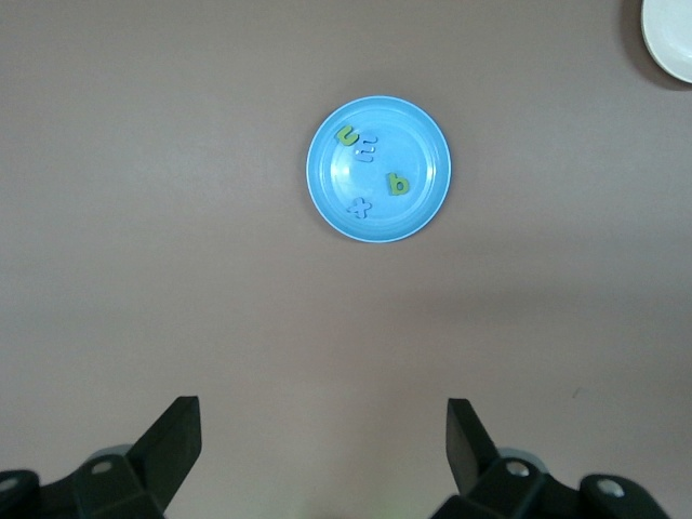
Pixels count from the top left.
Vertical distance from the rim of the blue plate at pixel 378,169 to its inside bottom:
2.0 centimeters
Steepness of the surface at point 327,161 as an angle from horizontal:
20°
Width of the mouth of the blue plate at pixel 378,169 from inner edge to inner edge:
18.7 centimeters
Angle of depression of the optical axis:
81°
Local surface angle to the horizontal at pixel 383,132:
4°
